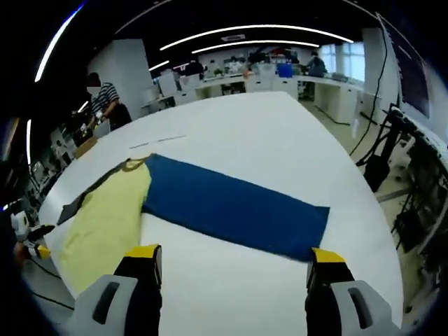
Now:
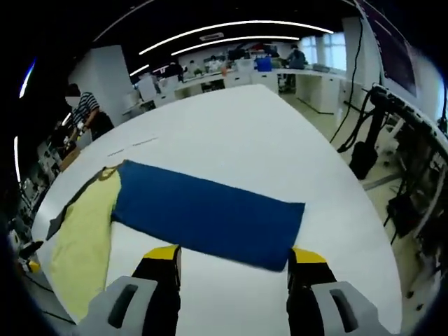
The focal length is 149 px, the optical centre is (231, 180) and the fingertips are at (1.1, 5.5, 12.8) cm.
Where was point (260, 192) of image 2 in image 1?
[288, 194]
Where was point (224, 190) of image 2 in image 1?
[254, 189]
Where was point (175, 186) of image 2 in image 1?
[207, 183]
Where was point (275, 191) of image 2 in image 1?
[298, 193]
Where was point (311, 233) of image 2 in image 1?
[332, 236]
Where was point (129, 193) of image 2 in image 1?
[160, 186]
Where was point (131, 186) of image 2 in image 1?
[163, 180]
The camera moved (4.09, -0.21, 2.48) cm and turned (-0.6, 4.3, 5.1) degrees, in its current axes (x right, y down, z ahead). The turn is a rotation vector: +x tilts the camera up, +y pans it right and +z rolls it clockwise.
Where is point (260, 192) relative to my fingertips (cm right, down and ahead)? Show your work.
Same point in image 1: (288, 194)
Lens distortion: too large to triangulate
Depth: about 20.3 cm
Right of the camera = (x - centre x) * depth / focal length = (260 - 231) * 20.3 / 149 = 4.0 cm
Down from the camera = (y - centre y) * depth / focal length = (192 - 180) * 20.3 / 149 = 1.6 cm
Offset = (right, down, depth) - fingertips = (4.0, 1.6, 20.3) - (1.1, 5.5, 12.8) = (2.9, -3.9, 7.5) cm
Between the fingers? no
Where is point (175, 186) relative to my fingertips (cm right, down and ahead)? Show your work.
Same point in image 1: (207, 183)
Lens distortion: too large to triangulate
Depth: about 24.1 cm
Right of the camera: about -9.6 cm
Down from the camera: about 1.0 cm
Offset = (right, down, depth) - fingertips = (-9.6, 1.0, 24.1) - (1.1, 5.5, 12.8) = (-10.7, -4.5, 11.3) cm
Between the fingers? no
